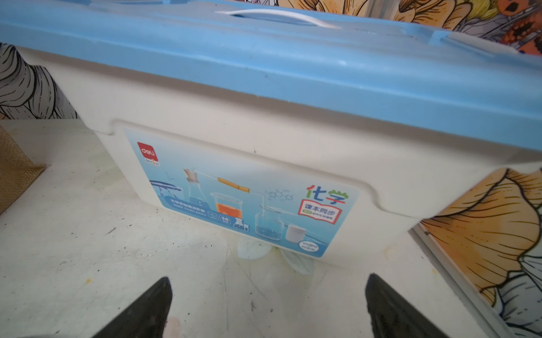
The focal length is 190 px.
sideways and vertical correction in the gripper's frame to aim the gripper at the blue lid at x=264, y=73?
left by 0.1 in, up by 3.5 in

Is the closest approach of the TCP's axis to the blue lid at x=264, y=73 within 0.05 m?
no

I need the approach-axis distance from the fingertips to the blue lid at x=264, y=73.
0.9 in

